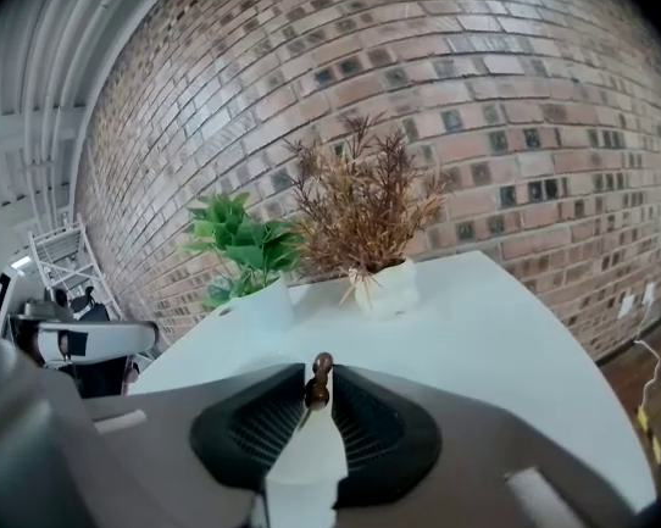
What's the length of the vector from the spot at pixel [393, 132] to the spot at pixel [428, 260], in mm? Roughly 288 mm.
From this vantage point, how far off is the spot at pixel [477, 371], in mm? Roughly 145 mm.
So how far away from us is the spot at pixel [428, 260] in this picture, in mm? Roughly 405 mm.
